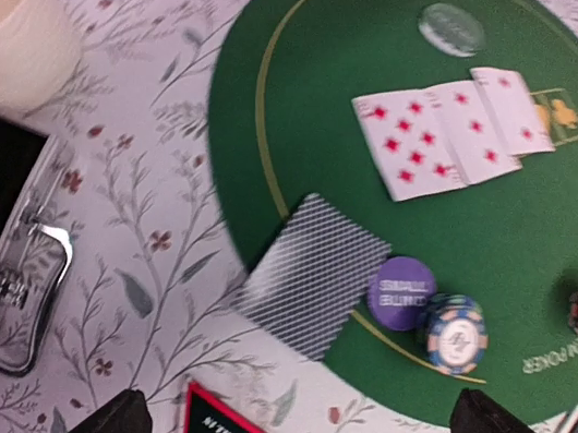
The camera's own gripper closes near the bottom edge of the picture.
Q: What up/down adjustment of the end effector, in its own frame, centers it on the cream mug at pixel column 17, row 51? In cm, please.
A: Up: 11.5 cm.
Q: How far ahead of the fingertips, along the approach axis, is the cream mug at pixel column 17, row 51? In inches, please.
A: 5.7 in.
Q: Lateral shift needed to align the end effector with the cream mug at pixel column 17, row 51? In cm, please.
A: Left: 18.5 cm.
